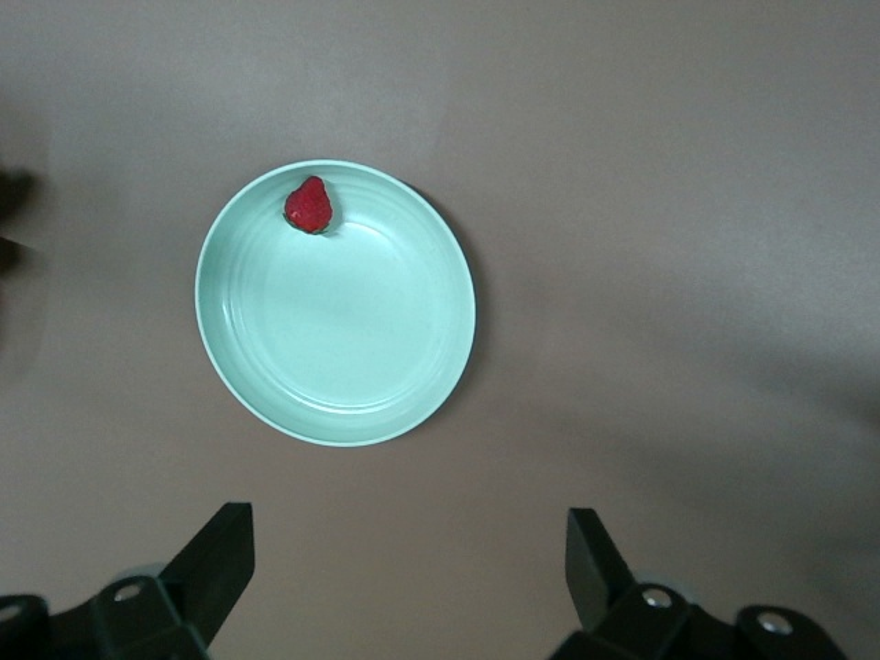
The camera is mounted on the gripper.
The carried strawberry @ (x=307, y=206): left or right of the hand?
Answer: left
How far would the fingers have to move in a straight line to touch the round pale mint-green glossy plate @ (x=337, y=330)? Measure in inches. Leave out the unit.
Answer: 9.6
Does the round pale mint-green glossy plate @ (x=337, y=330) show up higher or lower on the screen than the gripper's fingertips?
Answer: higher
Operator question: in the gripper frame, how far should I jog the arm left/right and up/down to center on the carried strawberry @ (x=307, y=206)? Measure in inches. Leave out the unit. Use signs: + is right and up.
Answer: (-3.1, 5.1)
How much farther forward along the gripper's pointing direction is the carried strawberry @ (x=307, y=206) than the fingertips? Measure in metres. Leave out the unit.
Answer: 0.192
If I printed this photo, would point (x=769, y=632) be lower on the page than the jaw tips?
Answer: yes
